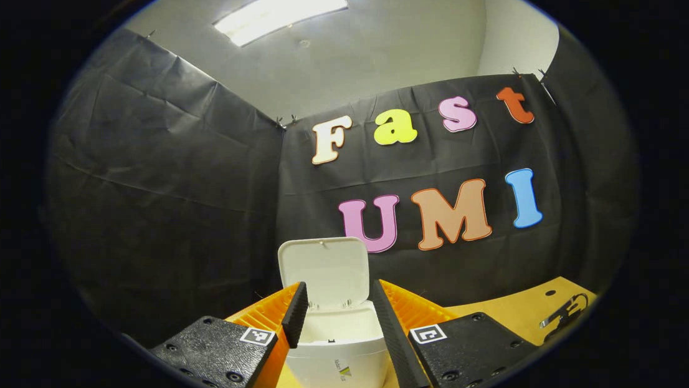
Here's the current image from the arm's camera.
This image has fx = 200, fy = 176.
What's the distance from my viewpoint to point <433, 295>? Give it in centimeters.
76
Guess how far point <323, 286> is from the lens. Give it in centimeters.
39
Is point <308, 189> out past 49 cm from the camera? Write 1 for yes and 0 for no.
1
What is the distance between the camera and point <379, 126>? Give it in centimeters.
98
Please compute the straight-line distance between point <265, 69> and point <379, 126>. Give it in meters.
1.59
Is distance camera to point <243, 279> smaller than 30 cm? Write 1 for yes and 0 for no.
0
